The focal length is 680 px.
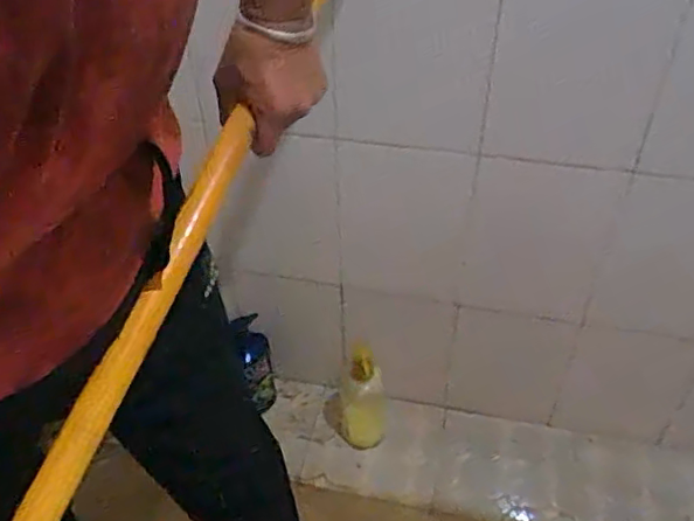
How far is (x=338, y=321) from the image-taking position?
1.258 meters

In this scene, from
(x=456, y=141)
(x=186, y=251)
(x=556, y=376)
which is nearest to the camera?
(x=186, y=251)

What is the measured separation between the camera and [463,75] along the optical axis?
2.854 ft

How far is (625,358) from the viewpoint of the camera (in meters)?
1.380

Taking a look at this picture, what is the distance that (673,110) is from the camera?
2.387 feet

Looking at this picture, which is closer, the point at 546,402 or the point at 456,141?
the point at 456,141

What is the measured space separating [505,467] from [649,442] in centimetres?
32.0

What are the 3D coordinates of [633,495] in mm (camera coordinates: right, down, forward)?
(551, 452, 1298)

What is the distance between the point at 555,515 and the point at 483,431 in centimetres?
19.6

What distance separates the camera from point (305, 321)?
1.292m

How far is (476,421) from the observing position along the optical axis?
1.329 meters

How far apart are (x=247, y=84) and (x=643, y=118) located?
0.494 m

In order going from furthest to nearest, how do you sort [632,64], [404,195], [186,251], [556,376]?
[556,376], [404,195], [632,64], [186,251]

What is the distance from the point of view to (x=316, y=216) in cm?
116.3

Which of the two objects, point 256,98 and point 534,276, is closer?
point 256,98

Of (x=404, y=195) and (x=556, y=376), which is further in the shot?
(x=556, y=376)

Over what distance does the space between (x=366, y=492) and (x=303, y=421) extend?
0.605ft

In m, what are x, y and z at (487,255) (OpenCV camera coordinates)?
(0.231, -0.009, 1.107)

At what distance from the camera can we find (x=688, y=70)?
0.681 m

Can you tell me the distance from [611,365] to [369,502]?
583mm

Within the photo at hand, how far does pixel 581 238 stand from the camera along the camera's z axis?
1.057 metres

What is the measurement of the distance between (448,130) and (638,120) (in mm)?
229

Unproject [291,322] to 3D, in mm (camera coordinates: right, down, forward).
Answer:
(-107, 121, 1305)
